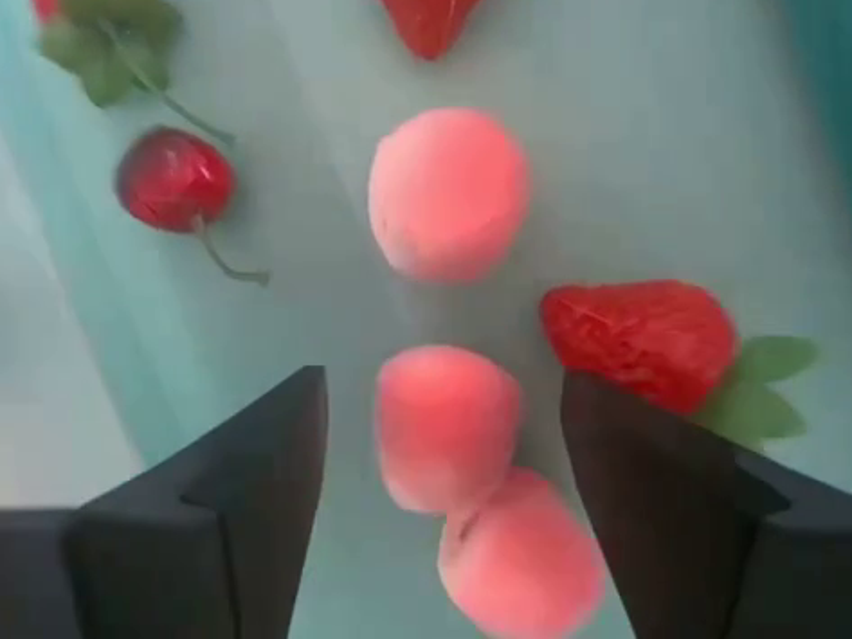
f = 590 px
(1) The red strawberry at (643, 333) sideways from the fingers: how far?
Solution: 36 millimeters to the right
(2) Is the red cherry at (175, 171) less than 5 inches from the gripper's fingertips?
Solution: yes
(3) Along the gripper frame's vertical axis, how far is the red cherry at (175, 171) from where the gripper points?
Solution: 41 millimeters up
